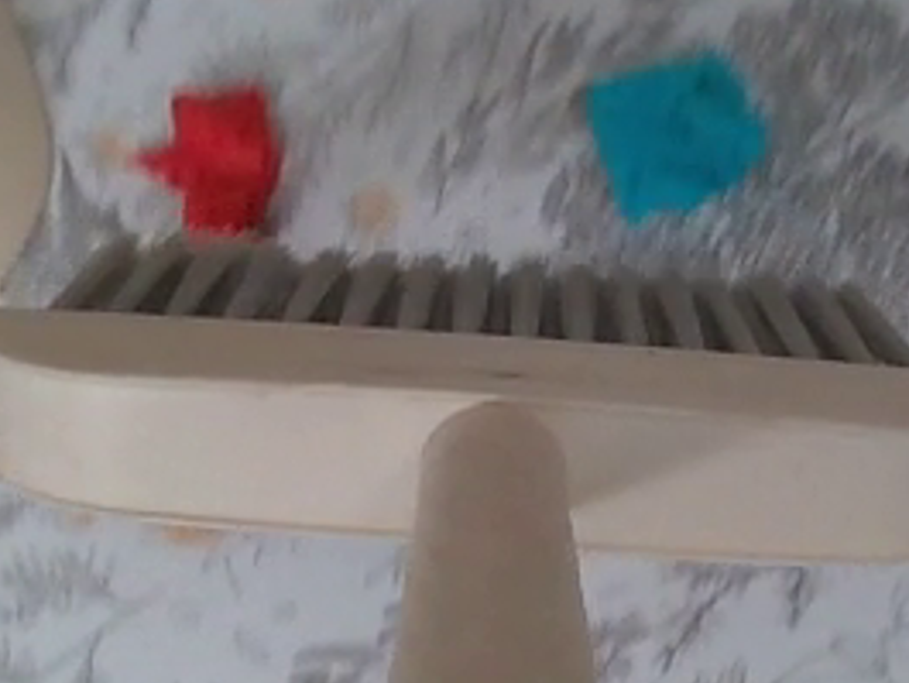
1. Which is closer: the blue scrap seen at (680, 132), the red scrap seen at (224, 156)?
The blue scrap is nearer.
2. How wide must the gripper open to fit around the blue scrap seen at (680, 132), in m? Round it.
About 0.04m, judging by the image.
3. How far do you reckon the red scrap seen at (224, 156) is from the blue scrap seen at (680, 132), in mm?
It comes to 138mm.
